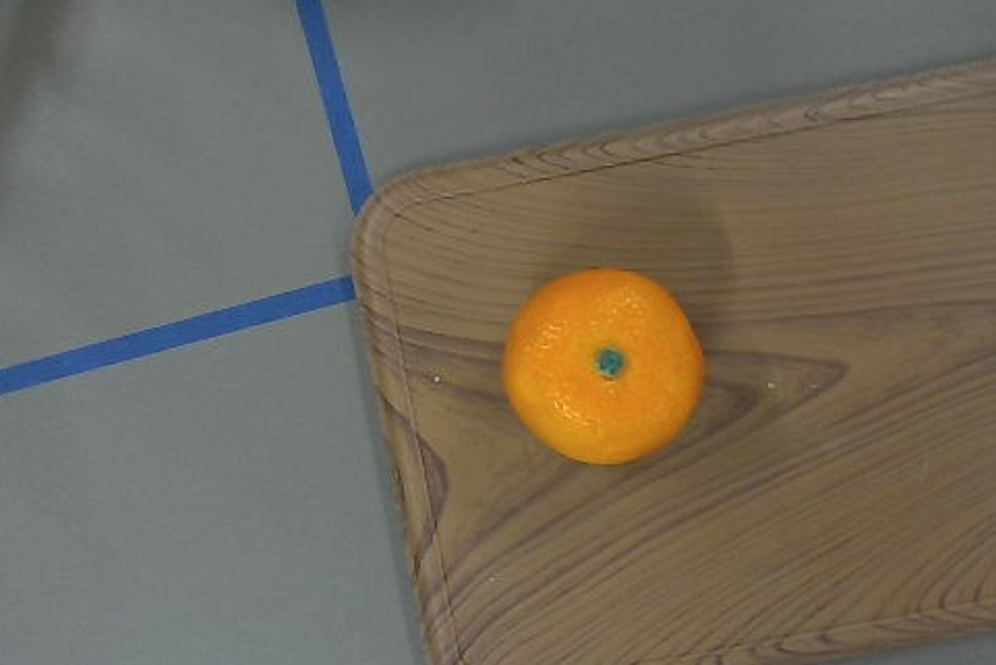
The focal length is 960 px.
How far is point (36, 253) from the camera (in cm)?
39.7
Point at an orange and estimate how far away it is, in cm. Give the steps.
Position in the image: (601, 359)
Edges: (514, 409), (689, 322)
Span in pixels = √((689 - 514)² + (409 - 322)²) = 195 px
Real span ≈ 6.8 cm
Distance = focal length × real span / span in pixels = 960 × 6.8 / 195 = 33.5 cm
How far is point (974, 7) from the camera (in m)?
0.39
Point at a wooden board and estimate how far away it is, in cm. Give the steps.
Position in the image: (895, 259)
Edges: (716, 119), (818, 659)
Span in pixels = √((818 - 716)² + (659 - 119)²) = 550 px
Real span ≈ 21.5 cm
Distance = focal length × real span / span in pixels = 960 × 21.5 / 550 = 37.5 cm
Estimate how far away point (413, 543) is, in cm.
38.3
